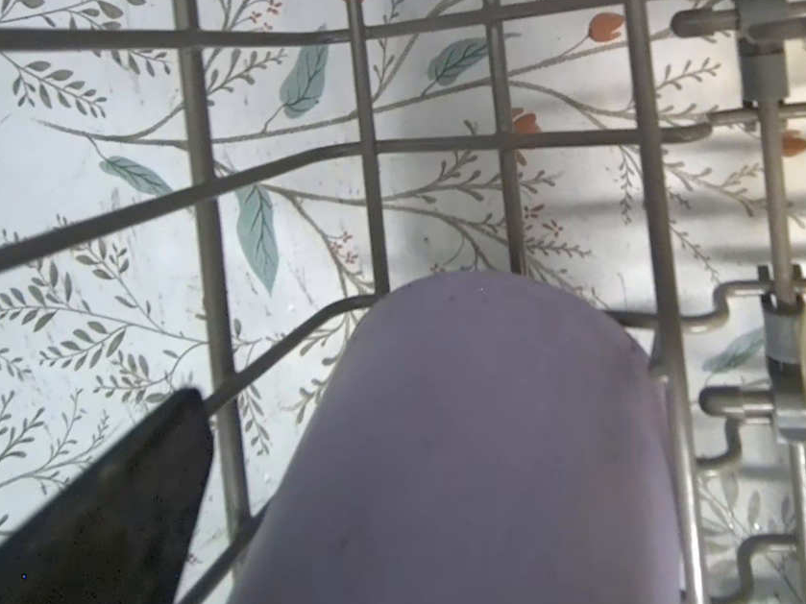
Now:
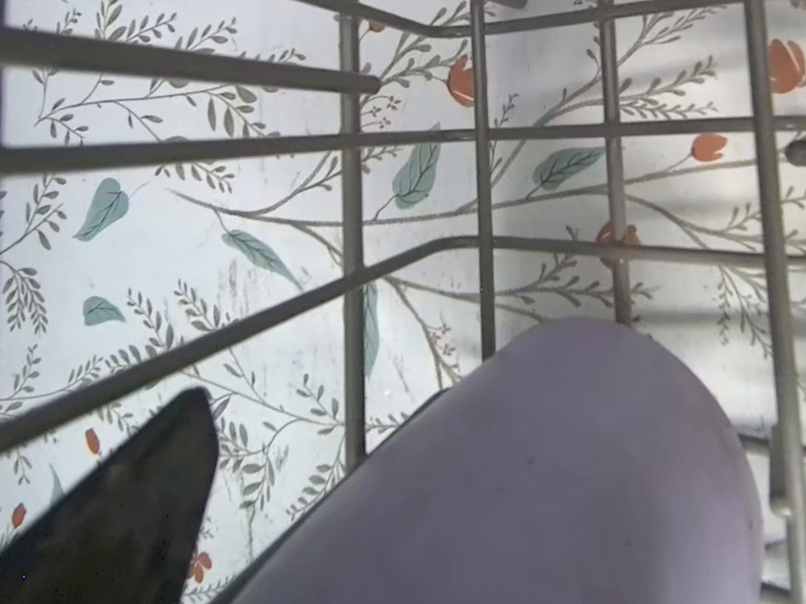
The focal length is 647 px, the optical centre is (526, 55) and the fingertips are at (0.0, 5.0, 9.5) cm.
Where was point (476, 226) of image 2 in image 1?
[359, 128]
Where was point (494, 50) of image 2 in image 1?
out of view
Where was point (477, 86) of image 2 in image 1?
out of view
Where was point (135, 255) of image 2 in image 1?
[6, 193]
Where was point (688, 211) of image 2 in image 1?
[587, 94]
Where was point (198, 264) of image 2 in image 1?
[76, 196]
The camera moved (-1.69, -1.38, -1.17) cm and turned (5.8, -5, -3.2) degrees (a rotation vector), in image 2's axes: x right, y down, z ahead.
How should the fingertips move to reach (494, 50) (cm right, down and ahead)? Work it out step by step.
Match in image 1: out of view, so can't triangulate
Depth by eye ≈ 23.1 cm
Right of the camera = (x − centre x) × depth ÷ focal length = (494 − 526) × 23.1 ÷ 647 = -1.1 cm
Down from the camera = (y − centre y) × depth ÷ focal length = (50 − 55) × 23.1 ÷ 647 = -0.2 cm
Offset = (right, down, depth) − fingertips = (-1.1, -0.2, 23.1) − (0.0, 5.0, 9.5) = (-1.1, -5.2, 13.6) cm
Would closing now pinch that exact spot? no
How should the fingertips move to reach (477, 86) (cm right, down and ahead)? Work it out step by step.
Match in image 1: out of view, so can't triangulate
Depth by eye ≈ 22.2 cm
Right of the camera = (x − centre x) × depth ÷ focal length = (477 − 526) × 22.2 ÷ 647 = -1.7 cm
Down from the camera = (y − centre y) × depth ÷ focal length = (86 − 55) × 22.2 ÷ 647 = 1.1 cm
Offset = (right, down, depth) − fingertips = (-1.7, 1.1, 22.2) − (0.0, 5.0, 9.5) = (-1.7, -3.9, 12.7) cm
Would closing now pinch that exact spot? no
